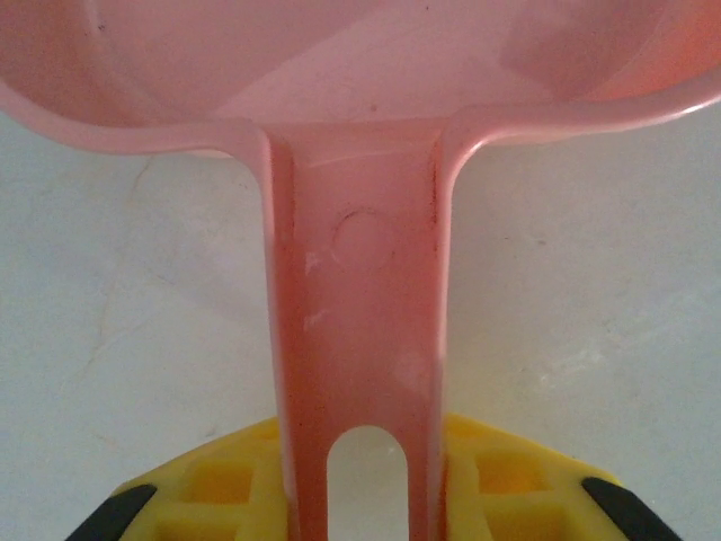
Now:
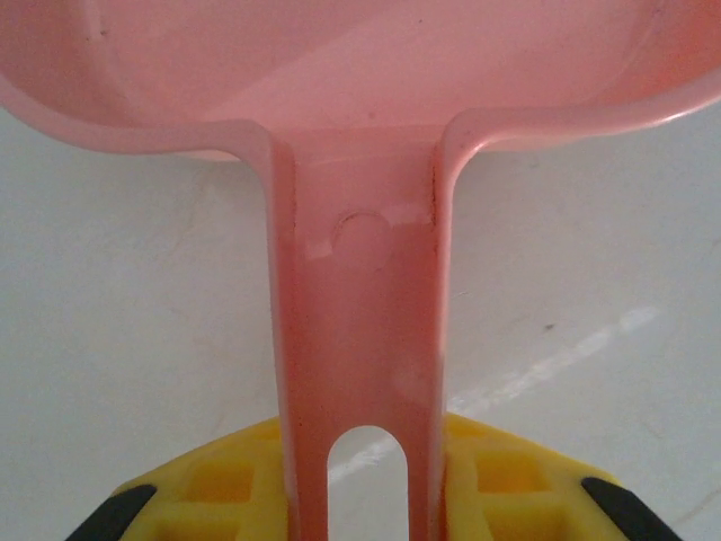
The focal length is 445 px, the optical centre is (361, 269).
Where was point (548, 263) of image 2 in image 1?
[563, 377]
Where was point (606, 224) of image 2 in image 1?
[654, 322]
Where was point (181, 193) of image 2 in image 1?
[85, 303]
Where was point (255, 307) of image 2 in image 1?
[185, 433]
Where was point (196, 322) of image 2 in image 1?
[123, 450]
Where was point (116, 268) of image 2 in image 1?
[30, 391]
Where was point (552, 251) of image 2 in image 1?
[570, 362]
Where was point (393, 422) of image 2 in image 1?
moved
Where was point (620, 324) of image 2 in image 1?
[675, 458]
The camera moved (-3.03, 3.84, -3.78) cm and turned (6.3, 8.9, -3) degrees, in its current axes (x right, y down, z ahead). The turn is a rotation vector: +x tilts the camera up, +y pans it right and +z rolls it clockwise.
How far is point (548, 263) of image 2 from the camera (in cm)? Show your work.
Match in image 1: (563, 377)
Lens distortion: small
With the camera's turn undone = (563, 377) rotated by (-6.3, -8.9, 3) degrees = (483, 431)
Shift in y = 431 − 263 = 168 px
Pixels from centre = 431 − 269 = 162 px
Depth = (focal length × move down − pixels from centre × move ahead) / shift = (445 × 3.84 − 162 × (-3.78)) / 168 = (1708.8 − (-612.36)) / 168 = 2321.16 / 168 = 13.8 cm
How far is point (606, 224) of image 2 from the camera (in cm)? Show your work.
Match in image 1: (654, 322)
Lens distortion: small
With the camera's turn undone = (654, 322) rotated by (-6.3, -8.9, 3) degrees = (564, 379)
Shift in y = 379 − 224 = 155 px
Pixels from centre = 379 − 269 = 110 px
Depth = (focal length × move down − pixels from centre × move ahead) / shift = (445 × 3.84 − 110 × (-3.78)) / 155 = (1708.8 − (-415.8)) / 155 = 2124.6 / 155 = 13.7 cm
